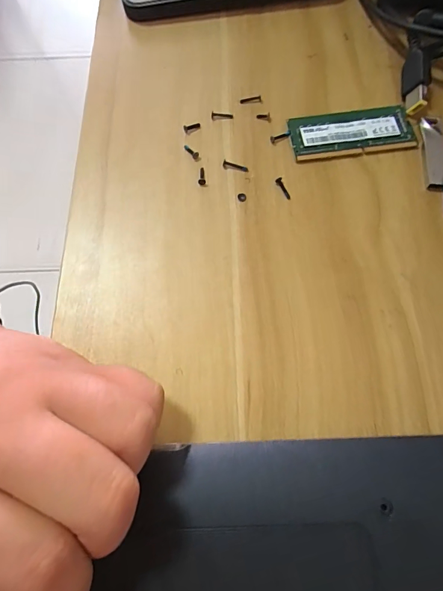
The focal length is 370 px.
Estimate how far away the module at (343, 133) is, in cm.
21.1
